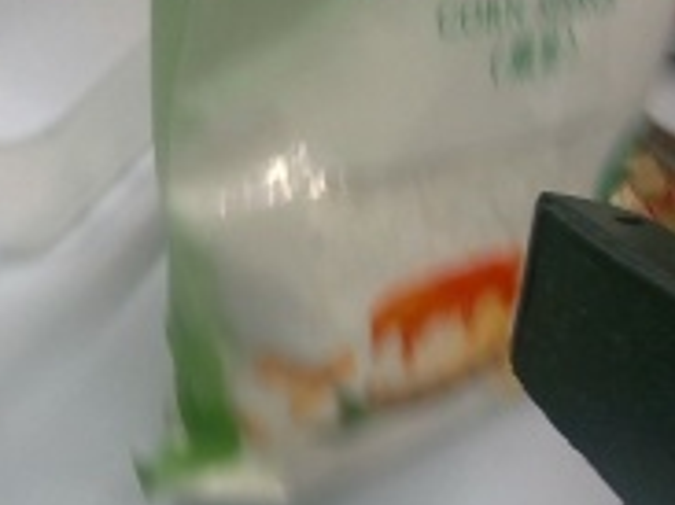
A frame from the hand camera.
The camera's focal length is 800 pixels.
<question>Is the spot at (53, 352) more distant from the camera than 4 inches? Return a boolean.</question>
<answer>true</answer>
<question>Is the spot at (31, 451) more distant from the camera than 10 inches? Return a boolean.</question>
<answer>false</answer>
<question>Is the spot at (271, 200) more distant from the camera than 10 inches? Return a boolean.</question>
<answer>false</answer>
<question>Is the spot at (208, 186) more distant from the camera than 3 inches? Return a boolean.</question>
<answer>true</answer>
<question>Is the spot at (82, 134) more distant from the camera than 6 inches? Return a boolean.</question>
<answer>true</answer>
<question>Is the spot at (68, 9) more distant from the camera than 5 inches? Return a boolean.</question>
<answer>true</answer>
